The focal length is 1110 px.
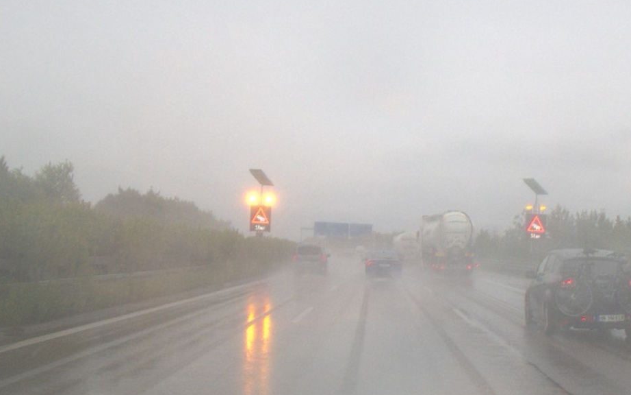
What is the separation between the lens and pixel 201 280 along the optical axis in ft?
130

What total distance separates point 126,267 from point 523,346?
13.1 m

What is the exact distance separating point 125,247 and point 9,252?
878 centimetres

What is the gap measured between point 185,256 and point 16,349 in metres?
20.8

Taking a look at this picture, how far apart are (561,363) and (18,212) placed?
10442 millimetres

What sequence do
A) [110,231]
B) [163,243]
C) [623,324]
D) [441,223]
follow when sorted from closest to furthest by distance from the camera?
[623,324] < [110,231] < [163,243] < [441,223]

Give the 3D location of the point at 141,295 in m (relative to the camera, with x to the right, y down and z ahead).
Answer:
(-4.56, 2.46, 29.52)

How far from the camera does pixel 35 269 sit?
826 inches

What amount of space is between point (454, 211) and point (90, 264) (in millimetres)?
40936

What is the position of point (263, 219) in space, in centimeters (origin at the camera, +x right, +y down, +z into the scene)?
(-359, 143, 7714)

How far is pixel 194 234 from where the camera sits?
132 ft

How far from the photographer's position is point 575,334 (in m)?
18.9

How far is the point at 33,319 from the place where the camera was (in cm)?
2060

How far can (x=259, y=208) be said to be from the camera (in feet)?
253

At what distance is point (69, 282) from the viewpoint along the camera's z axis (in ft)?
76.1

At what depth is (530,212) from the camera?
75516mm

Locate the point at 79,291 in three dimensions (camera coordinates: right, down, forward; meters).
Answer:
(-4.99, 1.91, 23.92)

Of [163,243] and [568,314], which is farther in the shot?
[163,243]

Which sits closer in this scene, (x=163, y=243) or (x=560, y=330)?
(x=560, y=330)

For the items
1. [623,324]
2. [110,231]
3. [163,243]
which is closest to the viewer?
[623,324]

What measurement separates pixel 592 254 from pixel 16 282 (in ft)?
34.2

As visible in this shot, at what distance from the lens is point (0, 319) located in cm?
1919

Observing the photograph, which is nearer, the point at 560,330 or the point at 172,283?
the point at 560,330
